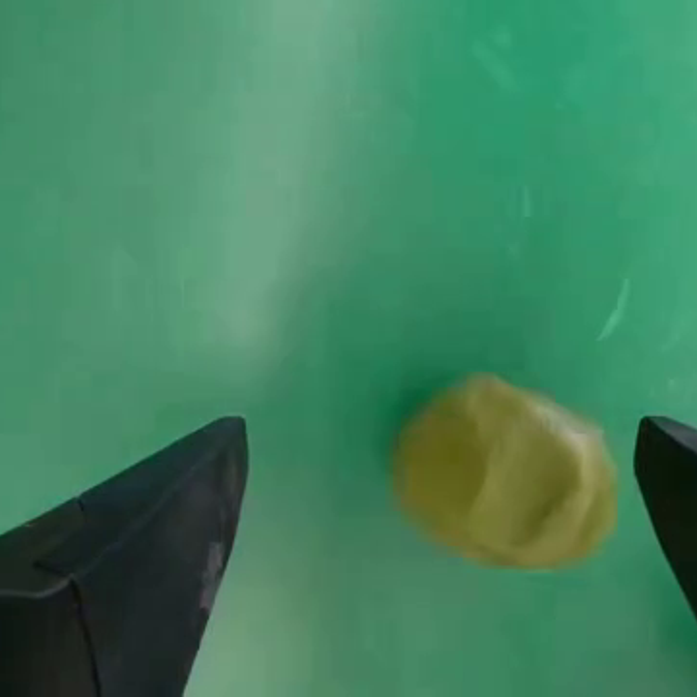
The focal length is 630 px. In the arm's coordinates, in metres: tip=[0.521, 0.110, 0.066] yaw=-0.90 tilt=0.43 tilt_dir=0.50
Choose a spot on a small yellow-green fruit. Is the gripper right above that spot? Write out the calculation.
Small yellow-green fruit: pixel (508, 471)
Going straight down, the gripper lands at: (426, 436)
Error right in the image ≈ 0.018 m
Error up in the image ≈ -0.006 m
Image right, in the arm's axes = (cos(yaw), sin(yaw)) = (cos(-0.90), sin(-0.90)) = (0.622, -0.783)
Image up, in the arm's axes = (-sin(yaw), cos(yaw)) = (0.783, 0.622)
Move = error right * image right + error up * image up = 0.018 * (0.622, -0.783) + (-0.006) * (0.783, 0.622) = (0.006, -0.018) m
Goal = tip + move = (0.521, 0.110) + (0.006, -0.018) = (0.527, 0.092) m
Distance to move = sqrt(0.006^2 + (-0.018)^2) = 0.019 m
Lined up (within 0.02 m)? 0.019 < 0.02, so yes
